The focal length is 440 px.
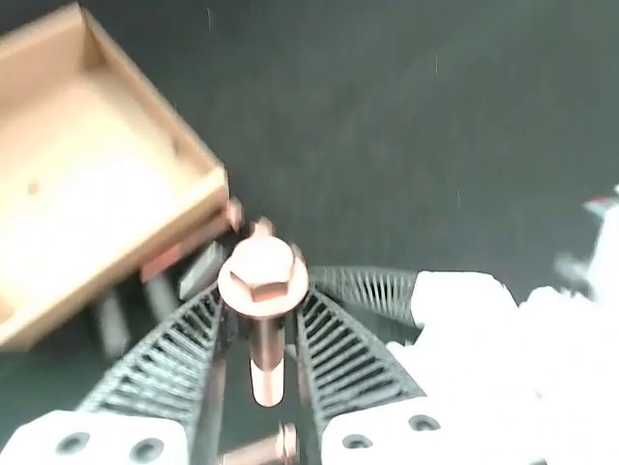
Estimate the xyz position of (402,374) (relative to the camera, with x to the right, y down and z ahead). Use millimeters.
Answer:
(21, 30, 90)

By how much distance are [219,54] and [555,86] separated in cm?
27.6

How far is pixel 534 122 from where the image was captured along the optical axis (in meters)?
0.352

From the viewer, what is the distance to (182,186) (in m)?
0.298

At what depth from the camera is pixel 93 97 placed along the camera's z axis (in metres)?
0.311

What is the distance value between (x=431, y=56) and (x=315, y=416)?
0.345 m

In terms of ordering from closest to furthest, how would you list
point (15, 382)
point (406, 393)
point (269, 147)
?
point (406, 393), point (15, 382), point (269, 147)

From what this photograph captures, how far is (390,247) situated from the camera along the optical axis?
11.97 inches

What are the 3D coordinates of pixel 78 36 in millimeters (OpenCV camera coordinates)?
(-146, -124, 291)

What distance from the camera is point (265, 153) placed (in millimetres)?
316

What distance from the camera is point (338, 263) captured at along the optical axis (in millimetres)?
296

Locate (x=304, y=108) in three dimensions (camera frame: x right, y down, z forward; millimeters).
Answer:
(3, -87, 332)

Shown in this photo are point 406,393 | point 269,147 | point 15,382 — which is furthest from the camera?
point 269,147

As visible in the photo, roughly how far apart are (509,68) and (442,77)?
60 millimetres

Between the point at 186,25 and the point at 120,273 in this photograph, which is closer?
the point at 120,273

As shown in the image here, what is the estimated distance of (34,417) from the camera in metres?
0.245

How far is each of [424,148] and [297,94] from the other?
0.104 m

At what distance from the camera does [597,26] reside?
0.394 m

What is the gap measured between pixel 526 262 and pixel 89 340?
292 millimetres

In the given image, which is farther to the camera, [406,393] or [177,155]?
[177,155]

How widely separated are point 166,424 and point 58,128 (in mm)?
284

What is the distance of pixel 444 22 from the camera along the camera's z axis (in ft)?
1.229

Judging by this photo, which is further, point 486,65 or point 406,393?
point 486,65
